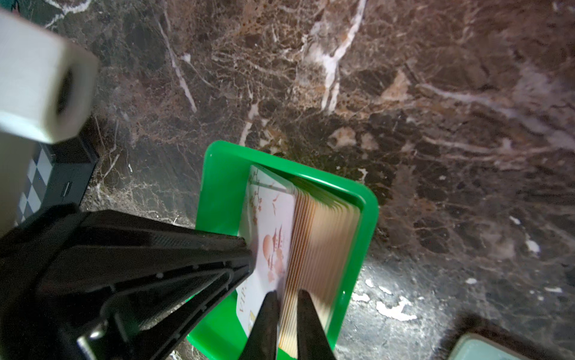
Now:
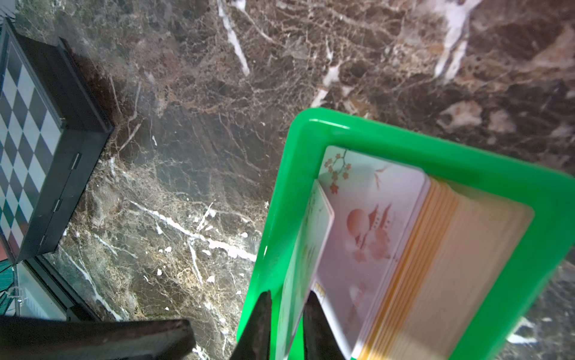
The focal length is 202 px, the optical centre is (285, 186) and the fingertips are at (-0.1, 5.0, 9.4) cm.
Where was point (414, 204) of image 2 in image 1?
[292, 221]
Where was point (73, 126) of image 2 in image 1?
[63, 160]
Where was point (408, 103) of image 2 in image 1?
[307, 130]
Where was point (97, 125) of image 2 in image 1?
[84, 158]
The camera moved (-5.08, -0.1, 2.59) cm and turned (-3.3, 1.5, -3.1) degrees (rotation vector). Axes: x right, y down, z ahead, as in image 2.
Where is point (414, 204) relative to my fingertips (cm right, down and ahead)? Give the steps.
In image 1: (292, 221)
Lens distortion: small
Corrected for the turn = (292, 221) rotated by (3.3, -1.5, 3.1) degrees = (285, 209)
Shift in x = 285 − 414 = -129 px
Pixels from centre = 285 − 285 = 0 px
Depth = (focal length × move right − pixels from centre × move ahead) ÷ shift = (202 × (-5.08) − 0 × 2.59) ÷ (-129) = (-1026.16 − 0) ÷ (-129) = -1026.16 ÷ (-129) = 8.0 cm
Right of the camera = (x − centre x) × depth ÷ focal length = (414 − 285) × 8.0 ÷ 202 = 5.1 cm
Down from the camera = (y − centre y) × depth ÷ focal length = (204 − 186) × 8.0 ÷ 202 = 0.7 cm
From the fingertips = (right, down, depth) − fingertips = (5.1, 0.7, 8.0) − (-0.1, 5.0, 9.4) = (5.2, -4.3, -1.4) cm
Between the fingers? no
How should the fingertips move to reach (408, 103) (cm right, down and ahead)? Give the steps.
In image 1: (307, 130)
Lens distortion: small
Corrected for the turn = (307, 130) rotated by (3.3, -1.5, 3.1) degrees = (305, 119)
Shift in x = 305 − 408 = -103 px
Pixels from centre = 305 − 285 = 20 px
Depth = (focal length × move right − pixels from centre × move ahead) ÷ shift = (202 × (-5.08) − 20 × 2.59) ÷ (-103) = (-1026.16 − 51.8) ÷ (-103) = -1077.96 ÷ (-103) = 10.5 cm
Right of the camera ≈ 6.4 cm
Down from the camera ≈ -4.1 cm
From the fingertips = (right, down, depth) − fingertips = (6.4, -4.1, 10.5) − (-0.1, 5.0, 9.4) = (6.5, -9.1, 1.1) cm
Between the fingers? no
